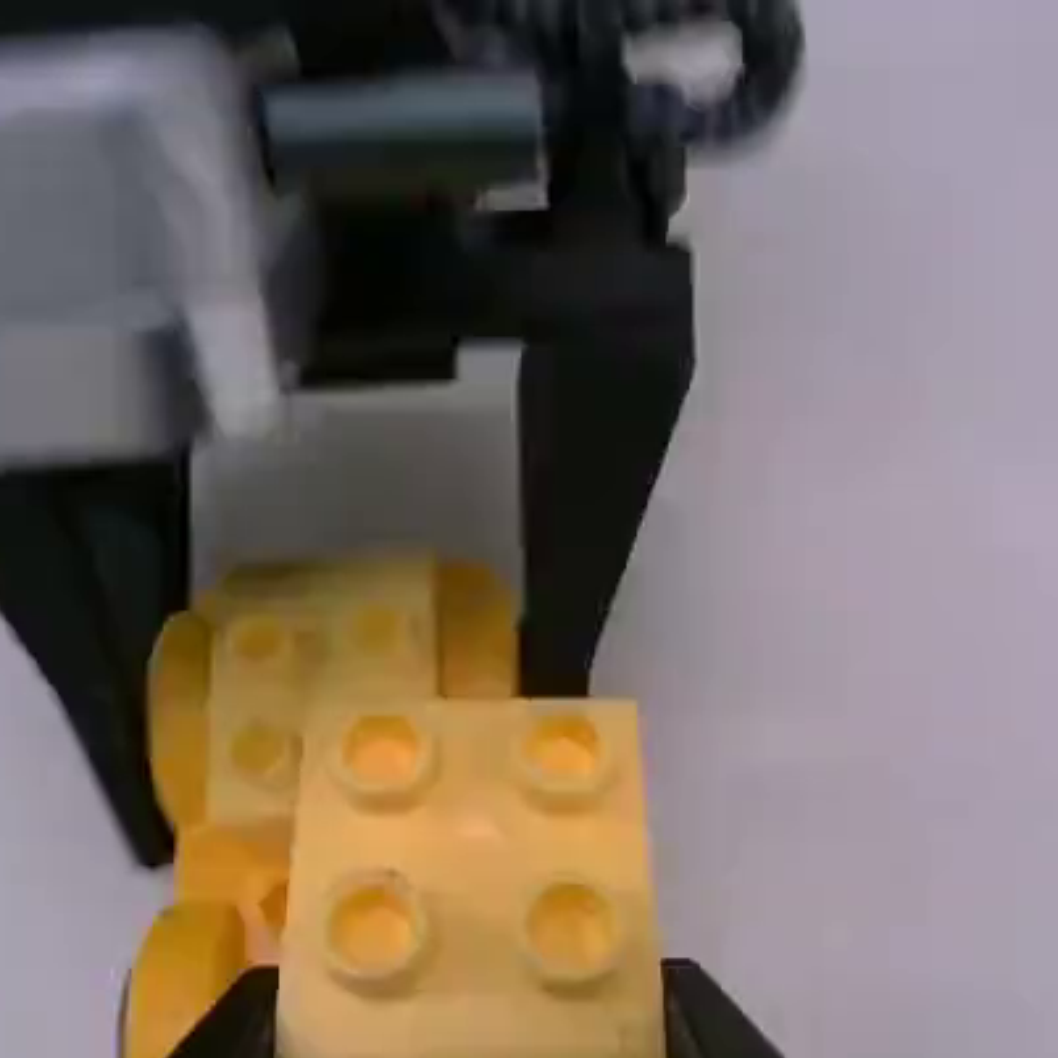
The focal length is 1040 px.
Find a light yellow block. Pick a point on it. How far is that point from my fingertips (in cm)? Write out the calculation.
Where the fingertips would meet: pixel (479, 1022), depth ≈ 9.5 cm
Light yellow block: pixel (472, 1054), depth ≈ 8.1 cm
Forward = object depth − fingertip depth = 8.1 − 9.5 = -1.4 cm
Right of the fingertips ≈ -0.1 cm
Down from the fingertips ≈ -0.2 cm
Distance = √(forward² + right² + down²) = √((-1.4)² + (-0.1)² + (-0.2)²) = 1.4 cm
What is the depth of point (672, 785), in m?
0.174
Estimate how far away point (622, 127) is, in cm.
11.8
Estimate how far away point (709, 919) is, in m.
0.164
